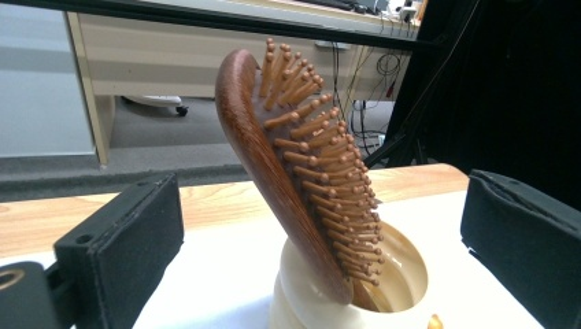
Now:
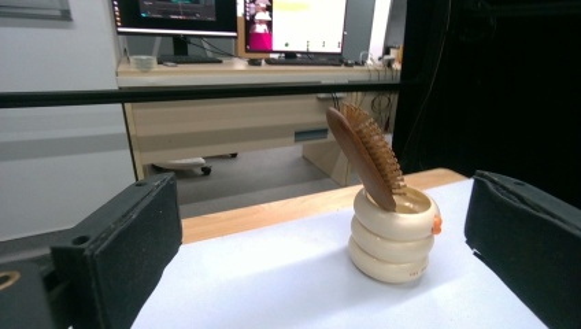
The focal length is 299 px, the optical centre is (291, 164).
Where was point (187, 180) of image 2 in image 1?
[157, 119]
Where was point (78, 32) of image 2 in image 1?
out of view
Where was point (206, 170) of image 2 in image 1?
[181, 111]
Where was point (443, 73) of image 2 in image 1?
[469, 38]
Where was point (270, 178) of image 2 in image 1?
hidden
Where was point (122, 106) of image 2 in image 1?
[65, 15]
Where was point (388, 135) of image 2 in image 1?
[389, 102]
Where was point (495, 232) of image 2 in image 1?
on the gripper
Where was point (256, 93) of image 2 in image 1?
[234, 26]
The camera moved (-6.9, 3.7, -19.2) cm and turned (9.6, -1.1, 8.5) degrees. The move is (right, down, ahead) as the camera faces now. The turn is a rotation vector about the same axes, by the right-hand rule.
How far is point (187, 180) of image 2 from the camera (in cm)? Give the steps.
Match in image 1: (157, 119)
Lens distortion: small
Without the rotation = (157, 119) rotated by (-9.6, 1.1, -8.5) degrees = (163, 189)
Disparity in x = 163 − 187 = -24 px
Pixels from centre = 163 − 291 = -128 px
Depth = (focal length × move right − pixels from centre × move ahead) ÷ disparity = (299 × (-6.9) − (-128) × (-19.2)) ÷ (-24) = (-2063.1 − 2457.6) ÷ (-24) = -4520.7 ÷ (-24) = 188.4 cm
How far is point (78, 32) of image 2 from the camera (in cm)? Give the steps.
Match in image 1: out of view, so can't triangulate
Estimated depth ≈ 107.6 cm
